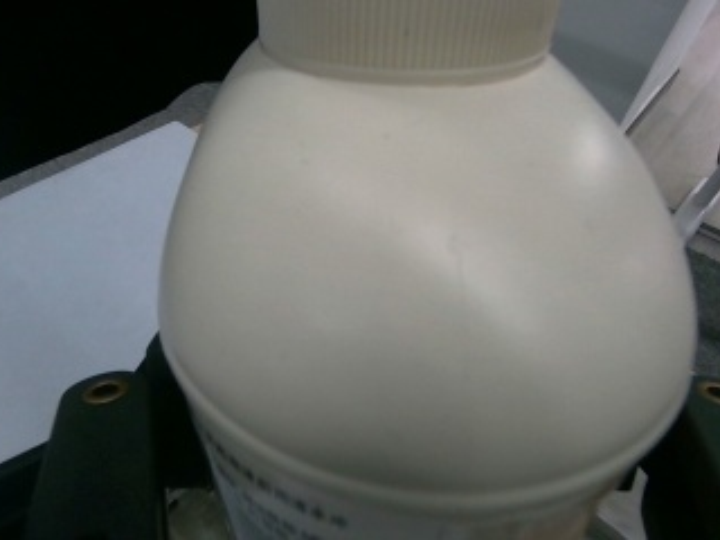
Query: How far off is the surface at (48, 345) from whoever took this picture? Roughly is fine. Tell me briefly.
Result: From the lens, the surface at (48, 345) is about 27 centimeters away.
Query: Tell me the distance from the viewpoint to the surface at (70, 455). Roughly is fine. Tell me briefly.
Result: The surface at (70, 455) appears at a camera distance of 6 centimeters.
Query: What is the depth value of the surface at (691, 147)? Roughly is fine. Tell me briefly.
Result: The surface at (691, 147) is at a depth of 166 centimeters.
